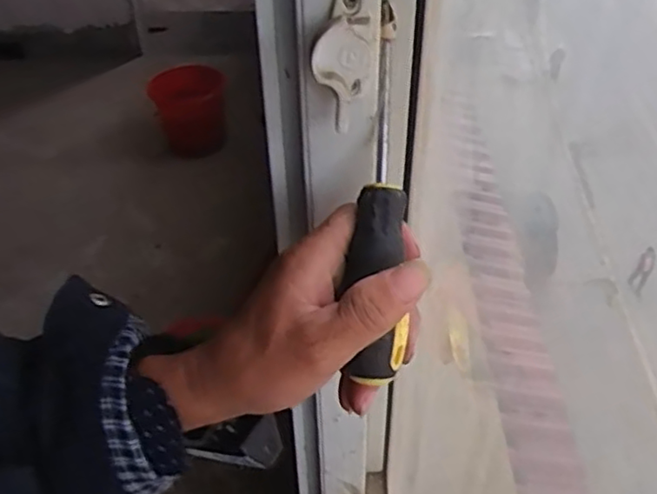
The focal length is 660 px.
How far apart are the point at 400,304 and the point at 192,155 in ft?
7.541

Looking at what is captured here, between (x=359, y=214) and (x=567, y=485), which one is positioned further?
(x=567, y=485)

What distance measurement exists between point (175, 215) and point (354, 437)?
2177 millimetres

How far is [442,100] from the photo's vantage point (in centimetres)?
222.7

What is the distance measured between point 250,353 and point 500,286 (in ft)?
5.745

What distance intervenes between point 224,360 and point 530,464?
140.6 cm

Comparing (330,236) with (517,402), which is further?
(517,402)

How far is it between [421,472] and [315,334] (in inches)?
15.36

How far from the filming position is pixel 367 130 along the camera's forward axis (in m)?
0.364

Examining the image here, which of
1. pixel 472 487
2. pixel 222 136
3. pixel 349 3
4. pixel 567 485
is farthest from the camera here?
pixel 222 136

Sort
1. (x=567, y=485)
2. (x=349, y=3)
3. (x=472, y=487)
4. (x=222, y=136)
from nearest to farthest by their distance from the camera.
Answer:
1. (x=349, y=3)
2. (x=472, y=487)
3. (x=567, y=485)
4. (x=222, y=136)

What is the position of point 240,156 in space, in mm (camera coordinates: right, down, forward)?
(-337, -344, 2504)

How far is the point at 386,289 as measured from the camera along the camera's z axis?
1.054ft

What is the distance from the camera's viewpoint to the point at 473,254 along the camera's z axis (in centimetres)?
199.2

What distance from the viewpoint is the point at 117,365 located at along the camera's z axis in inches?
14.52

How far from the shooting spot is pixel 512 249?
2088 mm

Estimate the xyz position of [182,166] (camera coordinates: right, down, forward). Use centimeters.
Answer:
(-56.9, -31.2, 254.7)

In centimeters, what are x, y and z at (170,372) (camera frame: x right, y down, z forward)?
(-8.7, 6.9, 36.0)

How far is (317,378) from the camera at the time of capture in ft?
1.073

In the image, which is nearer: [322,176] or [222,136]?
[322,176]

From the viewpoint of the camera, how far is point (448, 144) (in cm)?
214.8

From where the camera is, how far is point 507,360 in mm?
1710

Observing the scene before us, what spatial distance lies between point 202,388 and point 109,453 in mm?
73
